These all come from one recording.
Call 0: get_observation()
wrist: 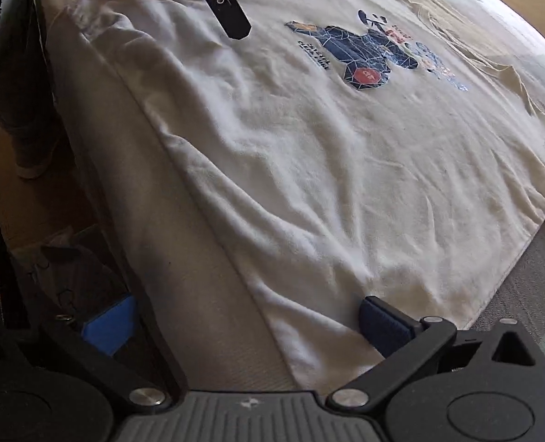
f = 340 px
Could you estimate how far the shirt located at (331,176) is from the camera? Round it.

0.19 m

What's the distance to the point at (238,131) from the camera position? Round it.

0.19 m

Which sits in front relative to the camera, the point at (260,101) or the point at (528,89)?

the point at (260,101)

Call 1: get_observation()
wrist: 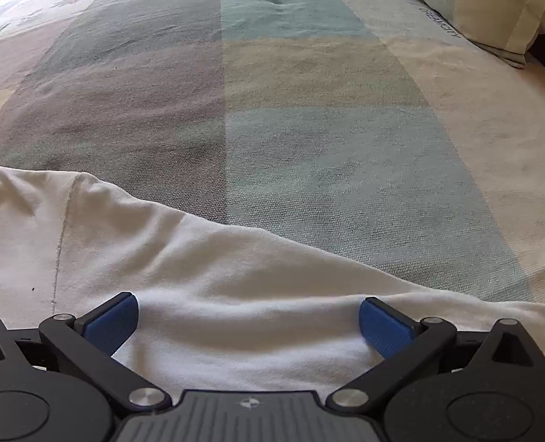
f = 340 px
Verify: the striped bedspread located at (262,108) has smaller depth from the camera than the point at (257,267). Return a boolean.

false

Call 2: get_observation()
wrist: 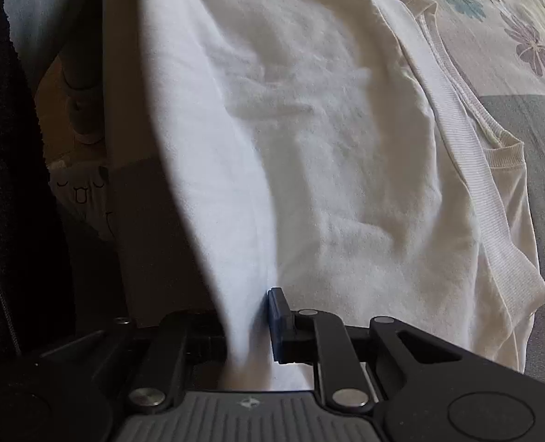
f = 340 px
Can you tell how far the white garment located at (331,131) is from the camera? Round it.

0.20 m

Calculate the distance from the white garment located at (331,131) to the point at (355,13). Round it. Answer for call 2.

0.12 m

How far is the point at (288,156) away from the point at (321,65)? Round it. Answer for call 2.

0.08 m

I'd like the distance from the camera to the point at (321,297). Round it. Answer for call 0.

0.15 m

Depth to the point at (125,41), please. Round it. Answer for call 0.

0.21 m

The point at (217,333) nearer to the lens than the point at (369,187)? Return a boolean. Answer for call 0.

true

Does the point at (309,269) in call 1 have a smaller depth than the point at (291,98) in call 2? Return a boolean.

true

